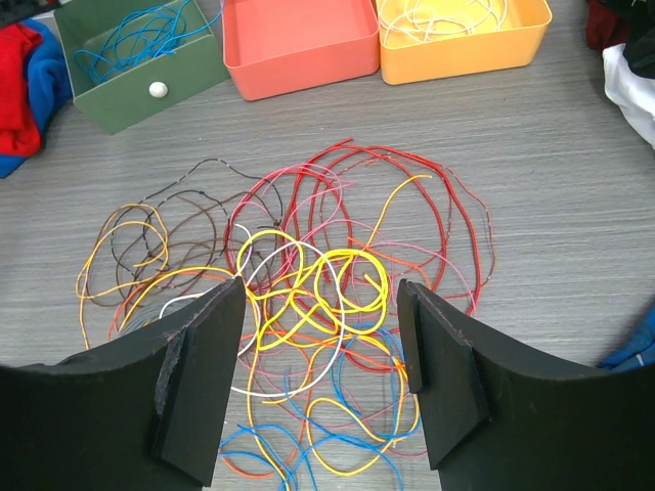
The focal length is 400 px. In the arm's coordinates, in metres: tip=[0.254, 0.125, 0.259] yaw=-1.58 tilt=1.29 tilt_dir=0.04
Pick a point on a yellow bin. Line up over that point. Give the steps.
Yellow bin: pixel (412, 55)
Going straight down, the gripper lands at: (372, 369)
Gap right in the image ~ 0.062 m
Gap up in the image ~ 0.329 m
Image right, in the arm's axes = (cos(yaw), sin(yaw)) = (cos(-1.58), sin(-1.58)) = (-0.009, -1.000)
Image up, in the arm's axes = (-sin(yaw), cos(yaw)) = (1.000, -0.009)
Move = gap right * image right + gap up * image up = 0.062 * (-0.009, -1.000) + 0.329 * (1.000, -0.009) = (0.328, -0.065) m
Goal = tip + move = (0.254, 0.125) + (0.328, -0.065) = (0.582, 0.060) m
Distance to move = sqrt(0.328**2 + (-0.065)**2) = 0.334 m
Lined up before moving (within 0.02 m)? 0.334 >= 0.02, so no
